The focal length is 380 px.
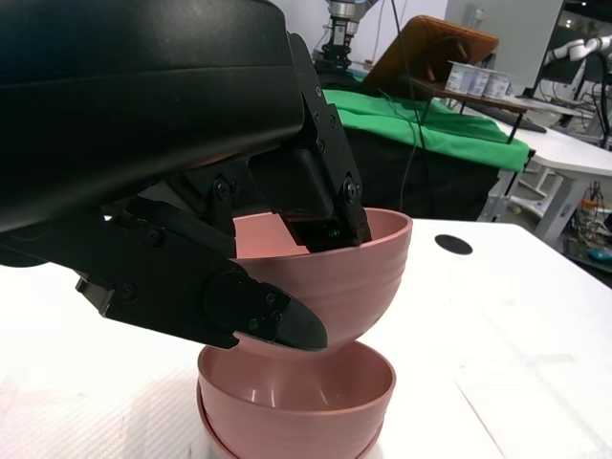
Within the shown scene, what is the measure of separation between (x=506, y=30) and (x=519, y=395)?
50.32 inches

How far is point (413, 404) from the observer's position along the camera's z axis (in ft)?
1.00

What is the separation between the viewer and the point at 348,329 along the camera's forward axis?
0.16 meters

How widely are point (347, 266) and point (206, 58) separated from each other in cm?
9.2

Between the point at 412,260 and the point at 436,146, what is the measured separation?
0.43 meters

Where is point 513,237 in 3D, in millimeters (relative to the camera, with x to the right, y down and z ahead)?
(342, 14, 639)

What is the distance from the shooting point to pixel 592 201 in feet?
8.26

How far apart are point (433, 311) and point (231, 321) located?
364mm

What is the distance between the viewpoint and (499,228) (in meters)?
0.67

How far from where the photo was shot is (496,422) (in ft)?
1.00

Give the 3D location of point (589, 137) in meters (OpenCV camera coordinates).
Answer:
(1.758, -0.584, 2.369)

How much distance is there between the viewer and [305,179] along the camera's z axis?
115 millimetres

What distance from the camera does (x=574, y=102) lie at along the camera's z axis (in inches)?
120.34

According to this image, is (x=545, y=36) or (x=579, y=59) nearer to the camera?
(x=545, y=36)

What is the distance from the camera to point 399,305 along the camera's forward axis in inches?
16.56

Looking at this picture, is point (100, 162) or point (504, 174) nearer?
point (100, 162)

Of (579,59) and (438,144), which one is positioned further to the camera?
(579,59)
